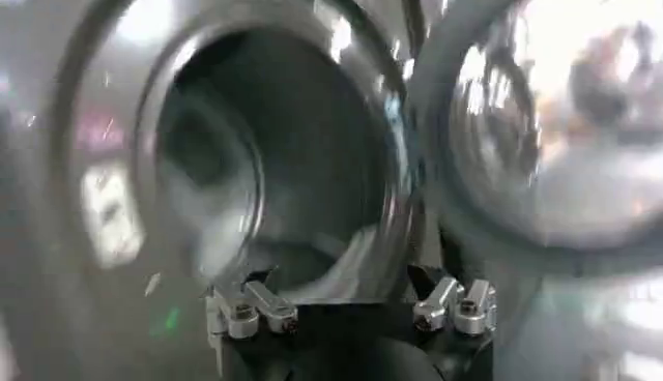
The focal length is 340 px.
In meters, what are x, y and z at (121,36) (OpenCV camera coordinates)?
(-0.196, -0.147, 0.316)

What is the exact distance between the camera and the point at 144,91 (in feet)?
1.089

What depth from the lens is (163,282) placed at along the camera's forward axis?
13.56 inches

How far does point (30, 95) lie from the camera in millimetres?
274

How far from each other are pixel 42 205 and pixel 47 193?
1.1 cm

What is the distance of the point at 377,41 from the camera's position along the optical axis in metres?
0.611

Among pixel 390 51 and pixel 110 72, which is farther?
pixel 390 51

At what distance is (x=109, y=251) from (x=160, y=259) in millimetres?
45

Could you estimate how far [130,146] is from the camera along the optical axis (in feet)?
1.067

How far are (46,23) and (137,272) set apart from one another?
226 mm

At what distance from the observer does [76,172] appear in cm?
30.2

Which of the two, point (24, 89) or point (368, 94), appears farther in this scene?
point (368, 94)

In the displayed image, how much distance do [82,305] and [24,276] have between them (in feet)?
0.163

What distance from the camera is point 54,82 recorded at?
28.5 cm

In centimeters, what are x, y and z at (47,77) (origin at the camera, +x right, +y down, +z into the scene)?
(-23.5, -9.7, 27.9)

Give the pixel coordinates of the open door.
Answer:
(540, 124)

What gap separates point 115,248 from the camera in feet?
1.049
